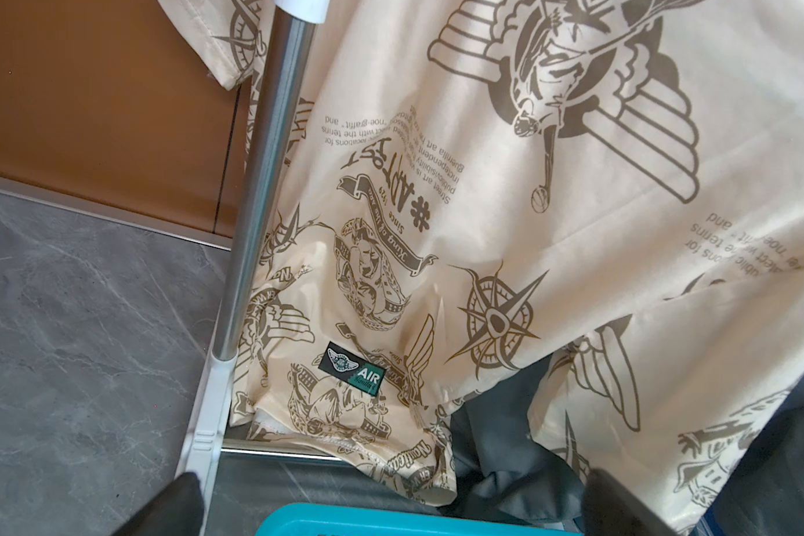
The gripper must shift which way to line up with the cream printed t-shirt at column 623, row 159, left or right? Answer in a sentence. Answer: Relative to the end effector, the cream printed t-shirt falls on the right.
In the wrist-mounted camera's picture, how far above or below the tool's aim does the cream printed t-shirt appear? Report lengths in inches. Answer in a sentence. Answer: To line the gripper up with the cream printed t-shirt in its own frame, it must move 1.7 inches up.
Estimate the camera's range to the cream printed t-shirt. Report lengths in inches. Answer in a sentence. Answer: The cream printed t-shirt is at a depth of 8.1 inches.
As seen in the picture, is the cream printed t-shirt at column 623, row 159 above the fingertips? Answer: Yes.
